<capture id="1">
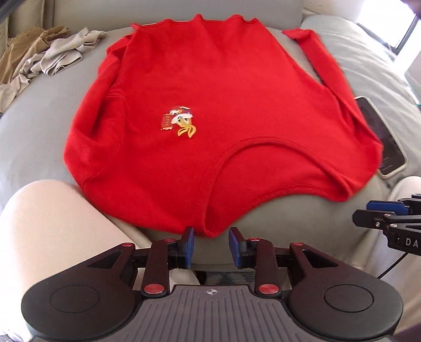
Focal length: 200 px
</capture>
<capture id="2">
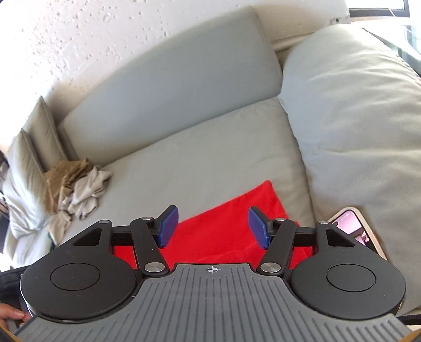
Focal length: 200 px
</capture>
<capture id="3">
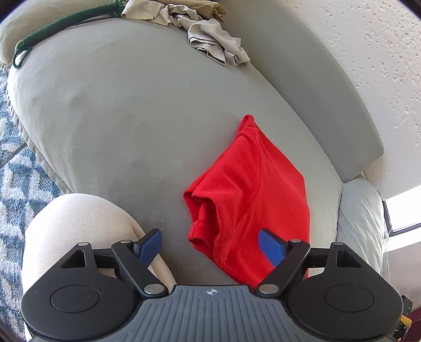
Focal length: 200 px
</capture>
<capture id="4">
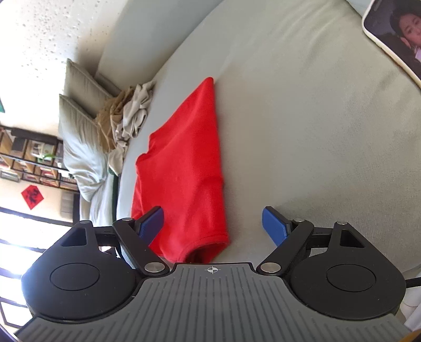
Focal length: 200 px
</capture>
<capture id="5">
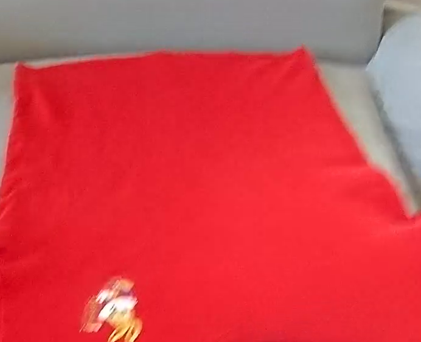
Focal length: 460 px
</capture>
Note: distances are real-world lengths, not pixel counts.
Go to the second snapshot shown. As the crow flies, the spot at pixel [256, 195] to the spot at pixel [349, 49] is 37.5 centimeters.
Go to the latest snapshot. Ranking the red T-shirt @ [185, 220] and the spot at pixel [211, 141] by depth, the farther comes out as the spot at pixel [211, 141].
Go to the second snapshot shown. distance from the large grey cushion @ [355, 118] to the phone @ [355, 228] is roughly 16.6 centimeters
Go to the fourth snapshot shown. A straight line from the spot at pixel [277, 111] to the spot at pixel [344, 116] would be 7.3 centimeters long.
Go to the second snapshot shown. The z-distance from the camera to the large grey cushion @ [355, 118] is 24.0 centimeters.
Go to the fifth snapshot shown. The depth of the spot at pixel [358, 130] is 53.6 centimeters.
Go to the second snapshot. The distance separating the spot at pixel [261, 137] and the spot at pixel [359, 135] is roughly 21.2 centimeters.
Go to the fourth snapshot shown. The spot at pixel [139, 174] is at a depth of 33.5 centimeters.
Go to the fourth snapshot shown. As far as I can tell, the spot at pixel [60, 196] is 241.3 centimeters from the camera.
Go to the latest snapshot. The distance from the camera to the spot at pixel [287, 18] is 66.2 centimeters.
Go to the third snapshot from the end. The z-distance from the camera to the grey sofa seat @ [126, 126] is 18.8 centimeters.
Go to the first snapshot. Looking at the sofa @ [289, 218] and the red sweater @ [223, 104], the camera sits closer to the sofa.
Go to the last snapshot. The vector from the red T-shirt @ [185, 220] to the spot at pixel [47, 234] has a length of 11.7 centimeters.
